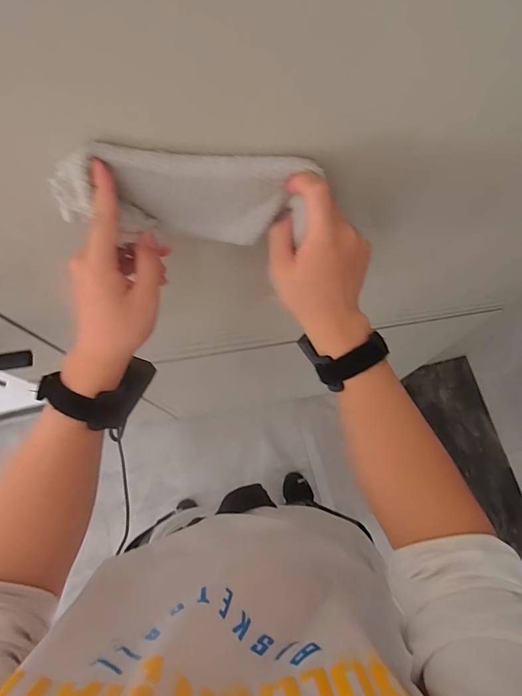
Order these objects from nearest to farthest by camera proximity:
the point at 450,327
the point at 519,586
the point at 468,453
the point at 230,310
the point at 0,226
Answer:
the point at 519,586 → the point at 0,226 → the point at 230,310 → the point at 450,327 → the point at 468,453

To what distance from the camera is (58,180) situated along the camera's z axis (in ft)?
0.944

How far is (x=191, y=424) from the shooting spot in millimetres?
1484

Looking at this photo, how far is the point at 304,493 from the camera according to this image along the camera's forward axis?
1.358 m

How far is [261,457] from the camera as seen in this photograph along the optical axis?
4.895ft

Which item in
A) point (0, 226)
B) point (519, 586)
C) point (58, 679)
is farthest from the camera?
point (0, 226)

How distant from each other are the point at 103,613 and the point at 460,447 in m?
1.358

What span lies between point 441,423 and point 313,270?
1271mm

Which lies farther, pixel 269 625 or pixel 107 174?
pixel 269 625

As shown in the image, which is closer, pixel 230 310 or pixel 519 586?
pixel 519 586

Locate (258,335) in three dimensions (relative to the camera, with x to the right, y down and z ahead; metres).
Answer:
(-0.005, -0.024, 0.800)

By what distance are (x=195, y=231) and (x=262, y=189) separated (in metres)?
0.069

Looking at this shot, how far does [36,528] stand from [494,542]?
14.69 inches

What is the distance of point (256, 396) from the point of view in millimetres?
1517

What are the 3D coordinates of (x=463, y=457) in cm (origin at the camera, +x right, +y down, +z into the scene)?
(69.8, 37.6, 138.7)

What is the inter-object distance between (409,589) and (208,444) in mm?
1222

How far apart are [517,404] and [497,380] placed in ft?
0.351

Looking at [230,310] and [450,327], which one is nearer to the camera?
[230,310]

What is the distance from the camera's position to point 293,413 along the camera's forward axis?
59.08 inches

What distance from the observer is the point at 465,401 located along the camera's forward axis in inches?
58.12

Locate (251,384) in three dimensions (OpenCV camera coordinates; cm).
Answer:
(-3.6, 13.9, 151.5)

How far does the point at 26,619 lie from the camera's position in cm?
30.0

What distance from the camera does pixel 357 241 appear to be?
331 mm
